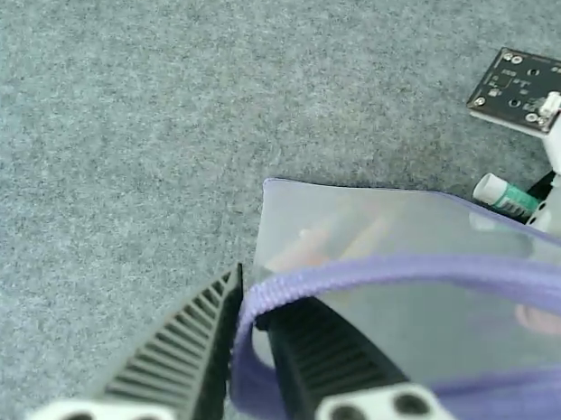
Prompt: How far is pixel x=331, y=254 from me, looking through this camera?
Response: 266mm.

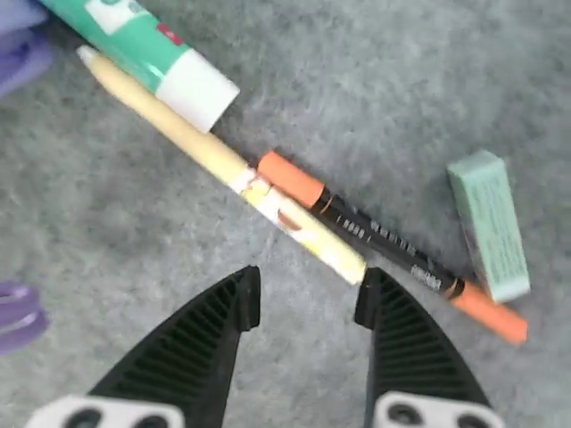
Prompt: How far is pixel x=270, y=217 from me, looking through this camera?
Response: 162mm.

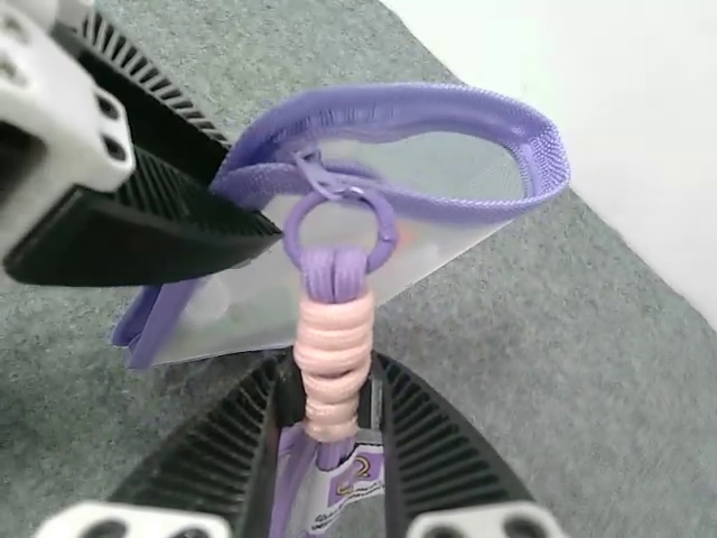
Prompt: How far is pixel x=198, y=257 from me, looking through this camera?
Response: 127mm.

